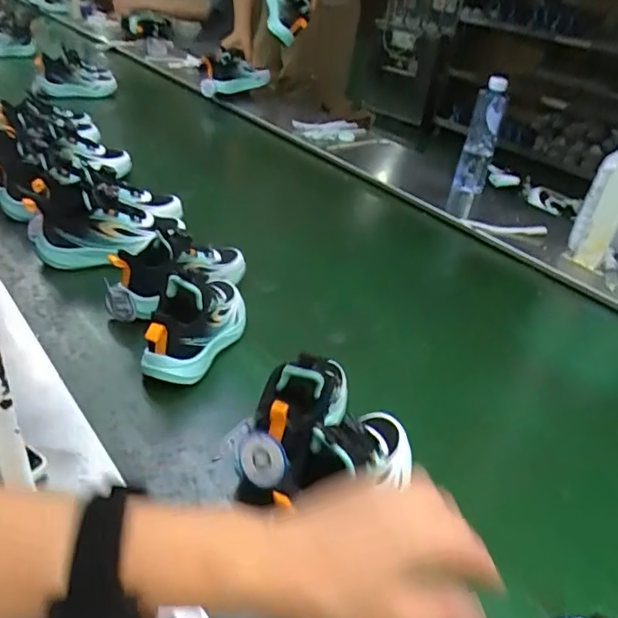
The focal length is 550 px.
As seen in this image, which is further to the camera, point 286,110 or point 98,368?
point 286,110

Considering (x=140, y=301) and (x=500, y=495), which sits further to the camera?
(x=500, y=495)

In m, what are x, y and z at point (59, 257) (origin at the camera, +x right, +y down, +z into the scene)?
(-0.361, -0.074, 0.797)

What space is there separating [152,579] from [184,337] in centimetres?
39.1

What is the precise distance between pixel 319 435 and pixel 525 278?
64.3cm

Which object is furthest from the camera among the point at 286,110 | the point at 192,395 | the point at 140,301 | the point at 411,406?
the point at 286,110

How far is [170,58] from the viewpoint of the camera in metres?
2.101

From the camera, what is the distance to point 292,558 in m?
0.254

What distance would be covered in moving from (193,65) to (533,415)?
1.469 meters

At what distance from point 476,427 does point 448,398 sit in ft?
0.231

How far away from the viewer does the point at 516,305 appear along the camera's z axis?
959mm

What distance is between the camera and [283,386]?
1.755 ft

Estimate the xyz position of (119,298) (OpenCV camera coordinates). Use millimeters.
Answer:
(-247, -13, 718)

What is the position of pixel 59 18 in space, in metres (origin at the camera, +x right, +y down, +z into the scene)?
(-0.964, -1.121, 2.129)

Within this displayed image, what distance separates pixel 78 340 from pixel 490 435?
70.5 centimetres

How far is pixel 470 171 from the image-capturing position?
3.888 feet

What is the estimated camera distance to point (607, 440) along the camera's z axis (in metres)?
0.889

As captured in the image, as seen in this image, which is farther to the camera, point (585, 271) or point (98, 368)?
point (585, 271)

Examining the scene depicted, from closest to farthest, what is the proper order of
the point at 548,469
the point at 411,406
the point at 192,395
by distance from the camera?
the point at 192,395, the point at 548,469, the point at 411,406

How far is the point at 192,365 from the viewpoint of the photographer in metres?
0.631

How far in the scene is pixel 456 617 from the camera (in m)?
0.270

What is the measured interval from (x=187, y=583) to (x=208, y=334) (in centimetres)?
42.4

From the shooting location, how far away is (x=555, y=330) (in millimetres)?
934
